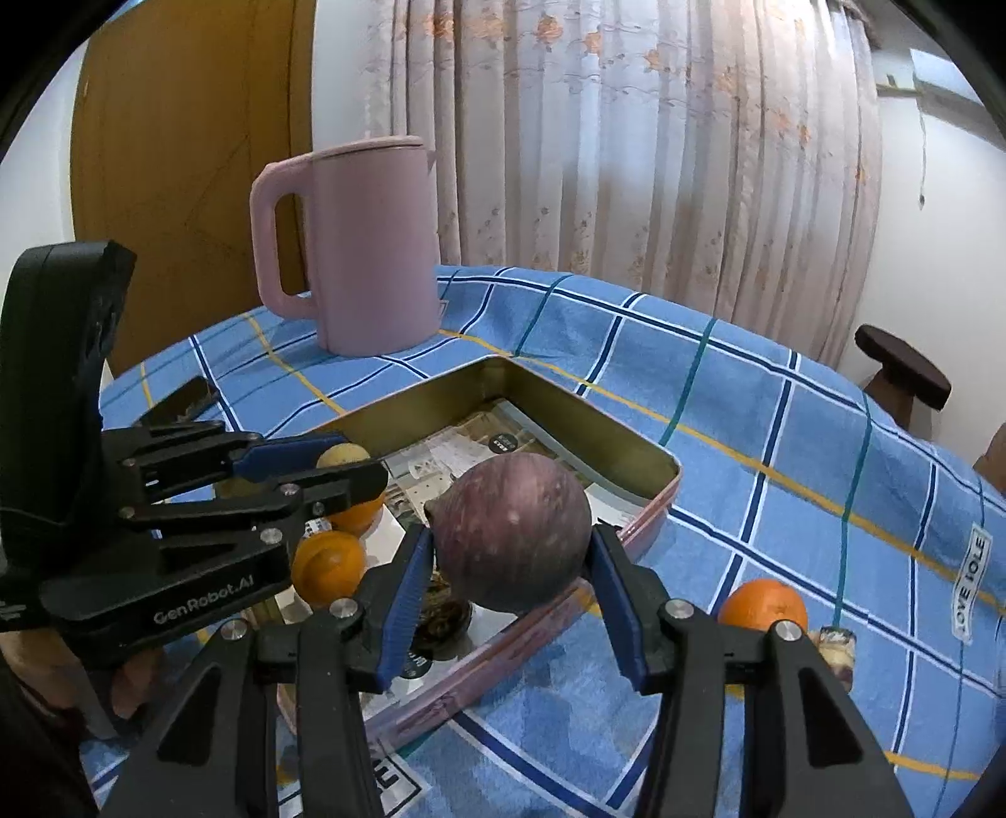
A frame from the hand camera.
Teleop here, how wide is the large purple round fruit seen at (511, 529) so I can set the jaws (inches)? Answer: 1.8 inches
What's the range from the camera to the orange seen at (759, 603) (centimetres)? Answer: 12.7 centimetres
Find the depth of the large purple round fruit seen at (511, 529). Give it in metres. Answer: 0.097 metres
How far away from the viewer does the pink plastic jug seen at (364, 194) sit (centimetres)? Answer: 27.7 centimetres
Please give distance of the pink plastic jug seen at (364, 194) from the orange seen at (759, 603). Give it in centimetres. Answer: 39.7 centimetres
